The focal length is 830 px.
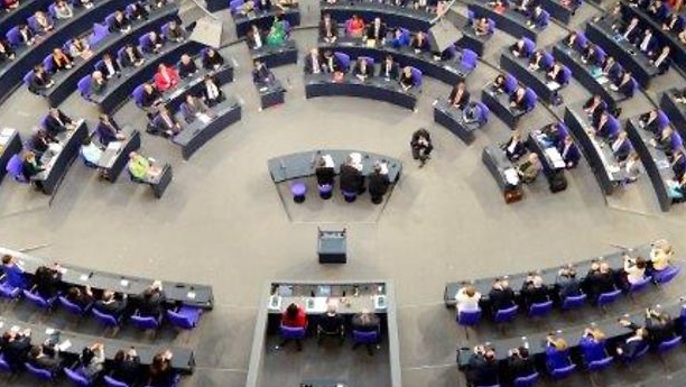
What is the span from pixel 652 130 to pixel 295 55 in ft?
28.7

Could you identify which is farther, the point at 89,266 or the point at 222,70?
the point at 222,70

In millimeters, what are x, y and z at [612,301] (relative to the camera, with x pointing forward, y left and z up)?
(16321, -5275, -2076)

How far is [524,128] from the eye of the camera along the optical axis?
1954 cm

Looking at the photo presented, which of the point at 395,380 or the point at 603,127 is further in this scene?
the point at 603,127

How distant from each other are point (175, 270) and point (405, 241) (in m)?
4.75

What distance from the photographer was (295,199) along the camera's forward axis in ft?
59.0

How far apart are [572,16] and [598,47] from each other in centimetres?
147

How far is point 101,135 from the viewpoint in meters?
18.4

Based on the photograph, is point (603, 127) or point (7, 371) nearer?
point (7, 371)

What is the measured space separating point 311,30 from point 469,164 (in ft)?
19.3

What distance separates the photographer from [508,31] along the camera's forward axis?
21346mm

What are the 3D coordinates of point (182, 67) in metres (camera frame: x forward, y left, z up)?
(19.61, 3.84, 3.02)

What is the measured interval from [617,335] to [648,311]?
0.77m

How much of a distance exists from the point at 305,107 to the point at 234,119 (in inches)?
70.1

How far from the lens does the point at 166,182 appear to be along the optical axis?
1806 cm

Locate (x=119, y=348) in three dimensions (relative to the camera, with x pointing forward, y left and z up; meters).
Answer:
(15.28, 4.08, -2.80)

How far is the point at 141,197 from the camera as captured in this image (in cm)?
1805

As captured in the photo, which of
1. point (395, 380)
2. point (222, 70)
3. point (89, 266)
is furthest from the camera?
point (222, 70)

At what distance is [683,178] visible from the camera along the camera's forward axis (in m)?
17.5

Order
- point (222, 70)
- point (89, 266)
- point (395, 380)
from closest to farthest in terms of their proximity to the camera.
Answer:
point (395, 380)
point (89, 266)
point (222, 70)

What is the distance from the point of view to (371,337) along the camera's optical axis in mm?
15086

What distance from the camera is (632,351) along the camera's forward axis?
49.0 ft
